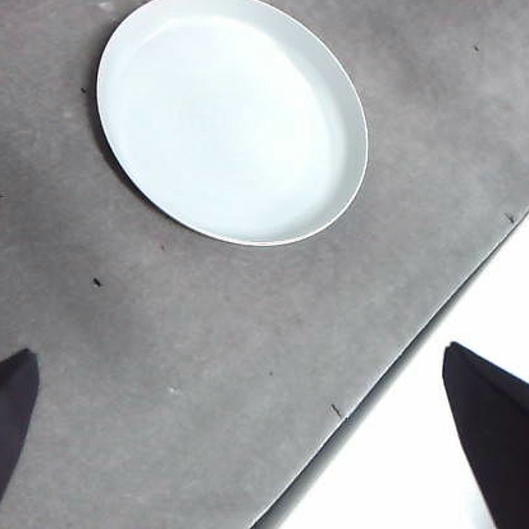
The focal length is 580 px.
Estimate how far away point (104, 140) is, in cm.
35.6
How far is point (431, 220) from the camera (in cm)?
42.8
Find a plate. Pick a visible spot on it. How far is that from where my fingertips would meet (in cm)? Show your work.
Where the fingertips would meet: at (247, 362), depth ≈ 12.3 cm
Plate: at (229, 117), depth ≈ 39.2 cm
Ahead = object depth − fingertip depth = 39.2 − 12.3 = 26.9 cm
Right of the fingertips ≈ -1.0 cm
Down from the fingertips ≈ -10.1 cm
Straight-line distance = √(ahead² + right² + down²) = √(26.9² + (-1.0)² + (-10.1)²) = 28.8 cm
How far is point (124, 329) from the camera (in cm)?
32.0
